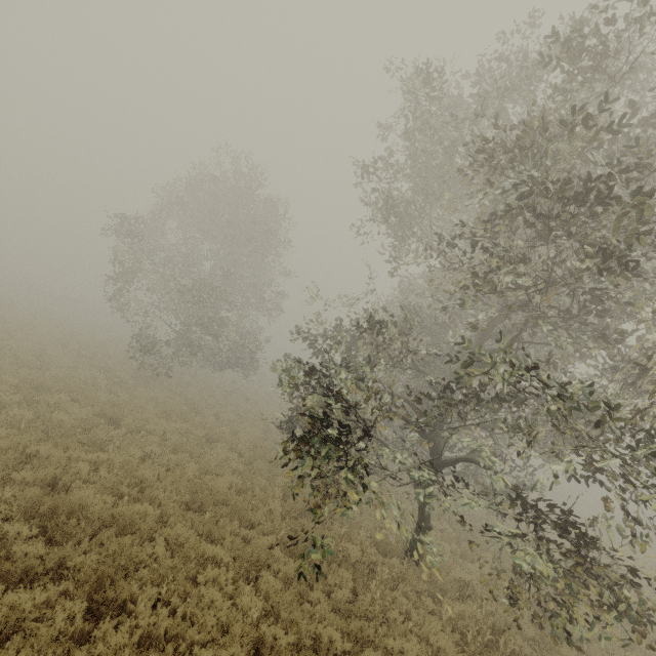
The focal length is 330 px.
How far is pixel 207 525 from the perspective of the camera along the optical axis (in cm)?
735

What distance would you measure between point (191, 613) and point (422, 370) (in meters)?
8.30

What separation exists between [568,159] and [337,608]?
9.65 meters

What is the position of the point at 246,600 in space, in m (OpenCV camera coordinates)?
(-1.48, 4.96, 5.98)

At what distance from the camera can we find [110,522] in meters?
6.66

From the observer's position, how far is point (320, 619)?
6.32 meters

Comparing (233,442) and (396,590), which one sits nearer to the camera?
(396,590)

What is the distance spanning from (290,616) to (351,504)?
8.88 ft

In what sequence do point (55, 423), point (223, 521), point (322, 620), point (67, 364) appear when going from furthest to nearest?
point (67, 364) → point (55, 423) → point (223, 521) → point (322, 620)

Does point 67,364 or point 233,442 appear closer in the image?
point 233,442

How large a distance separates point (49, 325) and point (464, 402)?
104 feet

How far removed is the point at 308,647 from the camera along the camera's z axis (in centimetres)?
554

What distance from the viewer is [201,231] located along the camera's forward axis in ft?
76.5

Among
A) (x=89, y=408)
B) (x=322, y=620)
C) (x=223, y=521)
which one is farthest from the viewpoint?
(x=89, y=408)

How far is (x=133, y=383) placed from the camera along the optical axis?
17.8 m

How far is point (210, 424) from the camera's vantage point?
15.6m

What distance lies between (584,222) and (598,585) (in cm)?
668

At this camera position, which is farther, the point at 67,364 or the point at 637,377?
the point at 67,364

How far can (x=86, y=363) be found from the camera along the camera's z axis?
60.4 ft

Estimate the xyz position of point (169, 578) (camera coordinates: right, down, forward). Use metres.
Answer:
(-2.71, 4.28, 5.61)

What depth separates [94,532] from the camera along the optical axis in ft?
21.7

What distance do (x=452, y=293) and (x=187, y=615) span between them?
7.91 metres

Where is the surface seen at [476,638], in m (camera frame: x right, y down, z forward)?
(3.17, 6.64, 7.02)
